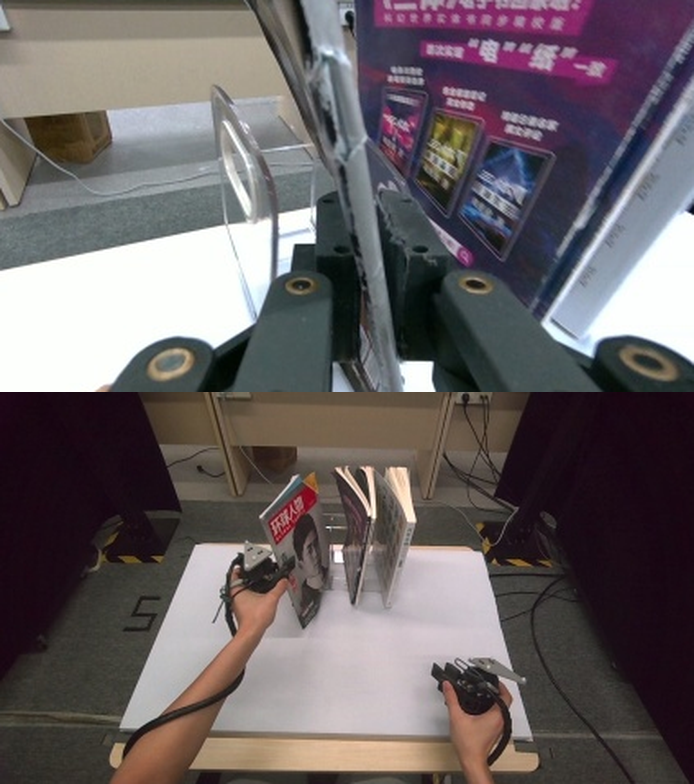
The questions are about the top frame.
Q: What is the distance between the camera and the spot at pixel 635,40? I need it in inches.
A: 6.6 inches.
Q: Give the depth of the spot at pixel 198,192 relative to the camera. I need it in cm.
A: 153.0 centimetres.
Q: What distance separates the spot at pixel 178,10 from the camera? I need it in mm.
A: 1235 millimetres.
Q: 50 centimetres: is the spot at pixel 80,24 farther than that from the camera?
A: Yep.
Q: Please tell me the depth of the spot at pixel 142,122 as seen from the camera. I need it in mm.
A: 1984 millimetres.
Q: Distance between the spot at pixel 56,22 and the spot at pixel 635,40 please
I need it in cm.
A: 142.8 centimetres.
